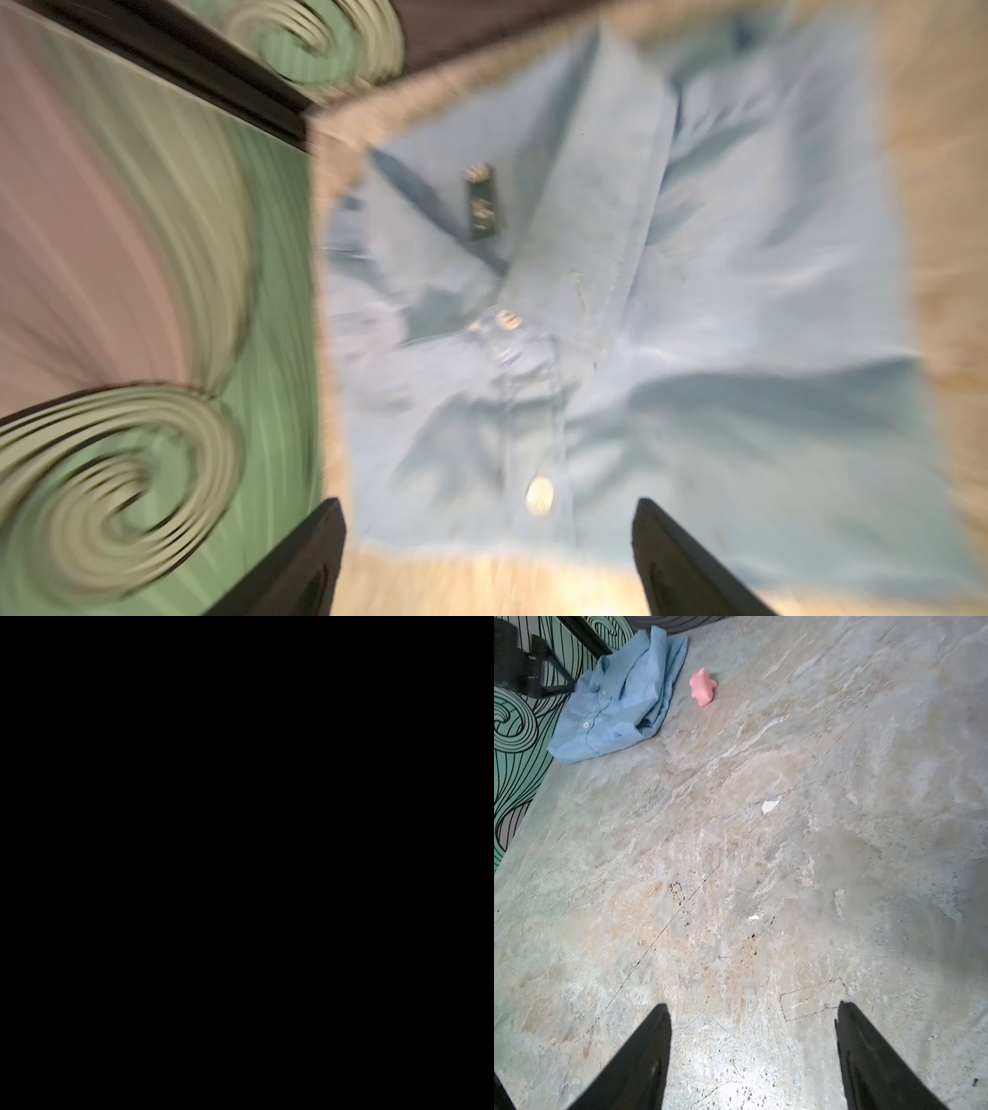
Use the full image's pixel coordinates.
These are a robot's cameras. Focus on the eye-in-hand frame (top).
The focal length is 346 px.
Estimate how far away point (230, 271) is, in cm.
26.1
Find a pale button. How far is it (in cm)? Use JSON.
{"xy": [539, 494], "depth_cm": 15.6}
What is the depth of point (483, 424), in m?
0.177
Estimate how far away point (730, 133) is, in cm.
12.8
